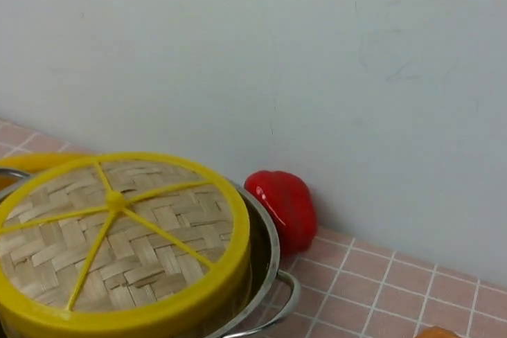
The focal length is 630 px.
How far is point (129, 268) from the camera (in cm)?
50.6
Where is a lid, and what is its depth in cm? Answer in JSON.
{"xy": [113, 241], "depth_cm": 52.0}
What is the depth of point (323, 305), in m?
0.635
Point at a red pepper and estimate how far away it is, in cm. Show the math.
Pixel: (276, 187)
Endpoints: (267, 171), (309, 247)
Span in the image = sqrt((309 - 267)^2 + (247 - 171)^2) = 87 px
Physical span: about 9.3 cm
Distance = focal length * physical span / span in the image = 630 * 9.3 / 87 = 67.3 cm
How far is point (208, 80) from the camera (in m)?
0.686
